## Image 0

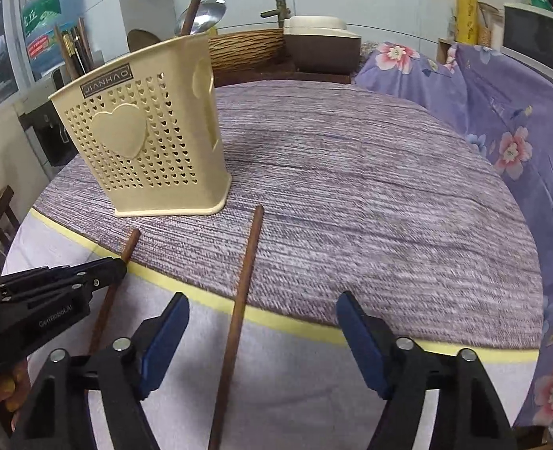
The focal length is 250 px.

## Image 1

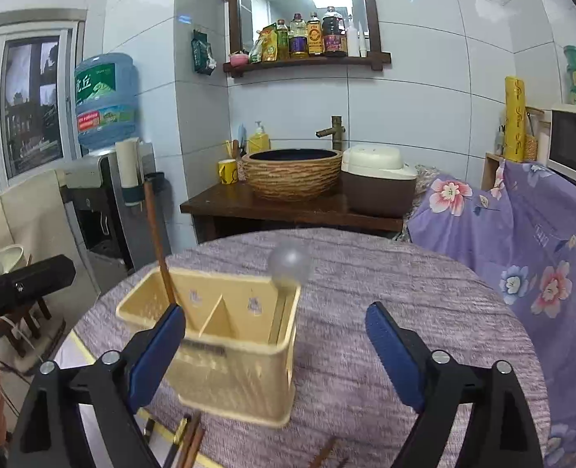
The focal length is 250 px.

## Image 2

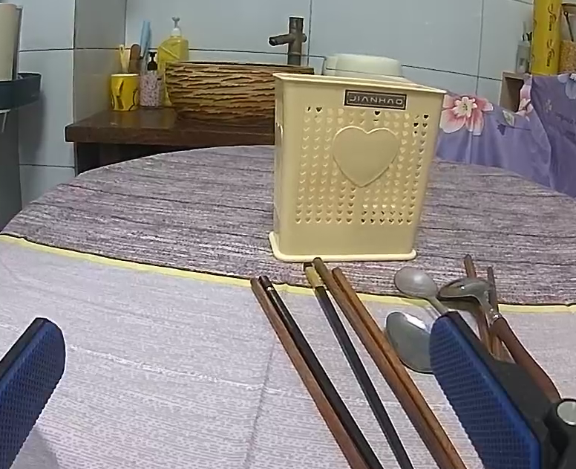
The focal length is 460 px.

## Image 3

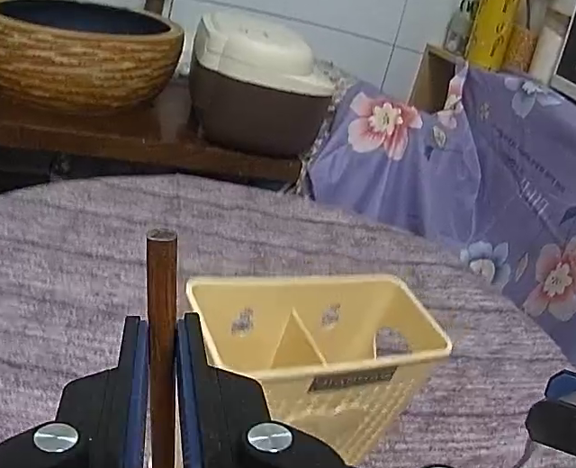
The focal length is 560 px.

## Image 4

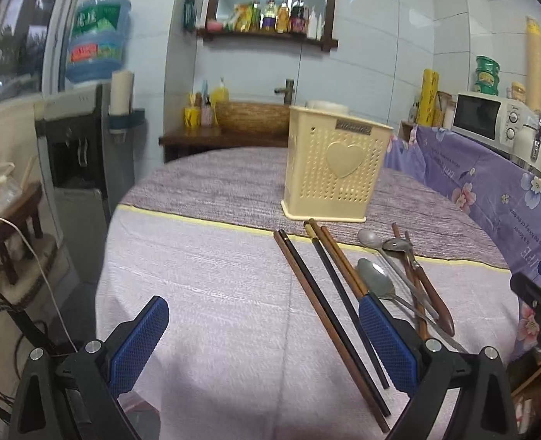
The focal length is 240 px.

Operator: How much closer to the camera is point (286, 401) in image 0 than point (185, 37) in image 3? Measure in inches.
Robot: 43.3 inches
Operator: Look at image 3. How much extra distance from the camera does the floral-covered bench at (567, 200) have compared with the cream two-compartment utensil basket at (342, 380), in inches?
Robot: Approx. 27.1 inches
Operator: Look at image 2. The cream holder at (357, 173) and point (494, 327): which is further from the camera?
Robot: The cream holder at (357, 173)
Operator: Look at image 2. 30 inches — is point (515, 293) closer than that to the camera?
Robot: Yes
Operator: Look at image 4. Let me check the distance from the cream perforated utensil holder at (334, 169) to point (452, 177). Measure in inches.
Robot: Approx. 34.9 inches
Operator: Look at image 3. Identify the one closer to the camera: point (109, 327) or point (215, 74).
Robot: Point (109, 327)
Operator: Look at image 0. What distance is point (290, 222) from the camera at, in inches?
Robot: Approx. 8.2 inches
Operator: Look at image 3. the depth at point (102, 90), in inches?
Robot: Approx. 32.0 inches
